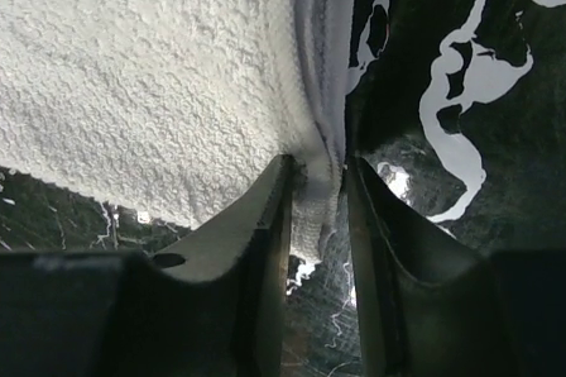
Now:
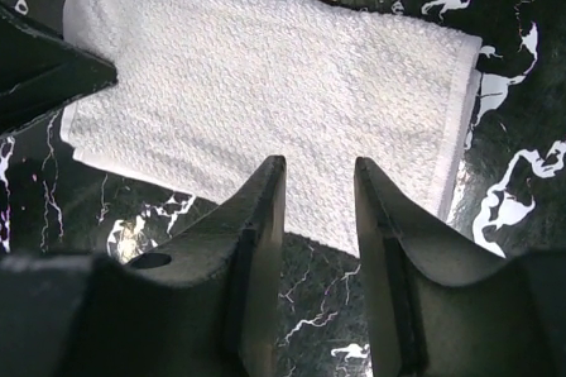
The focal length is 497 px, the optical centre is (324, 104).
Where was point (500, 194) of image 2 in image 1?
[466, 48]
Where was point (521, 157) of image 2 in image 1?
out of view
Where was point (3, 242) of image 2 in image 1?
out of view
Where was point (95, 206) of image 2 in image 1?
out of view
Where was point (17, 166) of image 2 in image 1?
out of view
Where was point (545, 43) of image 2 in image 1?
out of view
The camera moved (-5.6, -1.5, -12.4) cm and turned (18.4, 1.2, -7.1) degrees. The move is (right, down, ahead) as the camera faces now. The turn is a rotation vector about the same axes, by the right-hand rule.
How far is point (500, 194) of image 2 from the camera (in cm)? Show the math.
Same point in image 1: (466, 48)
Lens distortion: small
Corrected for the turn = (466, 48) rotated by (-18.4, -1.2, 7.1) degrees = (454, 227)
Shift in x = 454 - 500 = -46 px
Pixels from centre = 454 - 324 = 130 px
Depth = (focal length * move right - pixels from centre * move ahead) / shift = (497 * (-5.6) - 130 * (-12.4)) / (-46) = (-2783.2 - (-1612)) / (-46) = -1171.2 / (-46) = 25.5 cm
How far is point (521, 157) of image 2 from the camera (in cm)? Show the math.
Same point in image 1: out of view, so can't triangulate
Depth: about 24.3 cm
